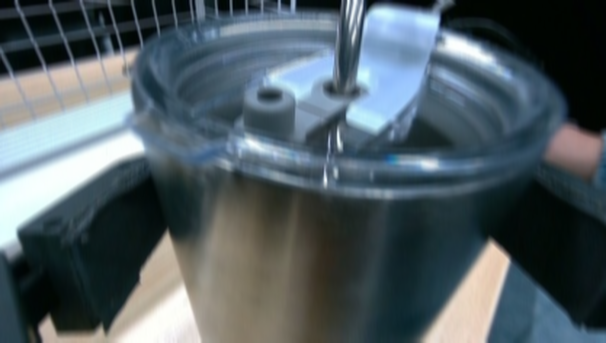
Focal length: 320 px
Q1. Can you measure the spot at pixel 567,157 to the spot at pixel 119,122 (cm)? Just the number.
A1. 40.3

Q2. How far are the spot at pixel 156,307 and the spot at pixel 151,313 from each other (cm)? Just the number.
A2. 0.4

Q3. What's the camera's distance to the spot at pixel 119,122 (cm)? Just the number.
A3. 31.3

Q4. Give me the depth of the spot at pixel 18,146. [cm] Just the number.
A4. 27.2

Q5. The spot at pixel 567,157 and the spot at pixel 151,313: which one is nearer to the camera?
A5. spot at pixel 151,313

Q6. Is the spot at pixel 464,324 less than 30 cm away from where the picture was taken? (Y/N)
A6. Y

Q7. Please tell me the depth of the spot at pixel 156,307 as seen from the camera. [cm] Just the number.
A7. 18.4

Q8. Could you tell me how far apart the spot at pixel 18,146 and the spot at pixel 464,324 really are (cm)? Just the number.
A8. 37.3

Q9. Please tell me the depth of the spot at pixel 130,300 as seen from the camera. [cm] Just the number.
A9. 18.6

